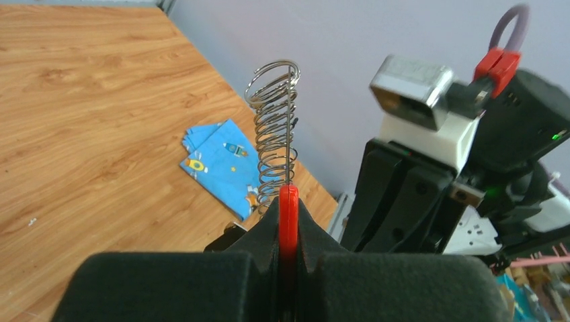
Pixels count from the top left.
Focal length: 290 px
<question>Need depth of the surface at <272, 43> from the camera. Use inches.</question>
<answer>29.0 in.</answer>
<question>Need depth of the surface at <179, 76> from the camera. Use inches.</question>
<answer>26.1 in.</answer>
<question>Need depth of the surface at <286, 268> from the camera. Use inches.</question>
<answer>3.3 in.</answer>
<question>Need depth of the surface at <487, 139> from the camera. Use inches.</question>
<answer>8.6 in.</answer>
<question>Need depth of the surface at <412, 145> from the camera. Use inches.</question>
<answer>7.6 in.</answer>
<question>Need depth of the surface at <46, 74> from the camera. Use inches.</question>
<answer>18.1 in.</answer>
